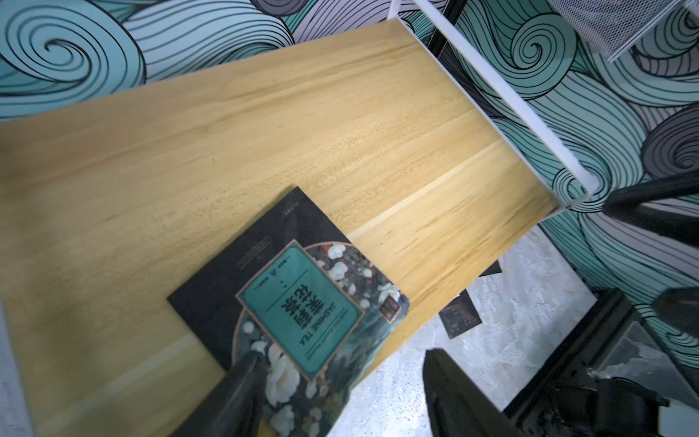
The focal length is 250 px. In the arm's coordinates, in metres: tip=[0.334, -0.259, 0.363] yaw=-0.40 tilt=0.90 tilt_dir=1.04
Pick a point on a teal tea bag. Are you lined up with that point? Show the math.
Teal tea bag: pixel (303, 303)
Going straight down, the gripper lands at: (338, 358)
Offset right in the picture ≈ -0.018 m
Offset up in the picture ≈ 0.023 m
Picture right, in the arm's axes = (cos(yaw), sin(yaw)) = (cos(-0.40), sin(-0.40)) = (0.921, -0.389)
Picture up, in the arm's axes = (-sin(yaw), cos(yaw)) = (0.389, 0.921)
Move = offset right × picture right + offset up × picture up = -0.018 × (0.921, -0.389) + 0.023 × (0.389, 0.921) = (-0.008, 0.028) m
New position = tip + move = (0.334, -0.259) + (-0.008, 0.028) = (0.326, -0.231) m
Distance to move = √((-0.008)² + 0.028²) = 0.029 m
Lined up (within 0.02 m)? 0.029 ≥ 0.02, so no
